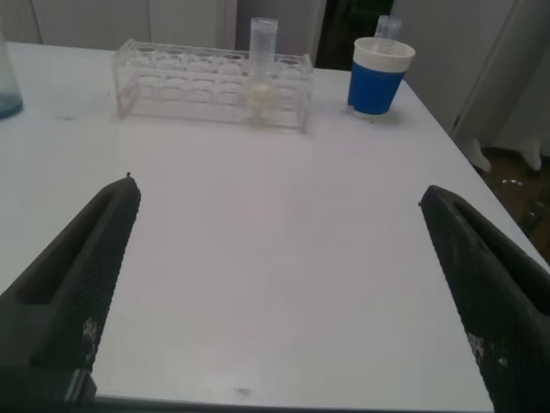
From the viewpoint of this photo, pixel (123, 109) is 45.6 centimeters away.
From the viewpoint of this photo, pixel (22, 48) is 59.3 centimeters away.
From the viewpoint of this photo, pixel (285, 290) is 28.3 centimeters away.
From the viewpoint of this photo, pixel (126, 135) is 42.6 centimeters away.
